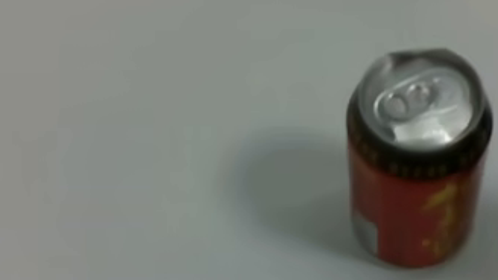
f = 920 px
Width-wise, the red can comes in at 57 mm.
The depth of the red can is 377 mm.
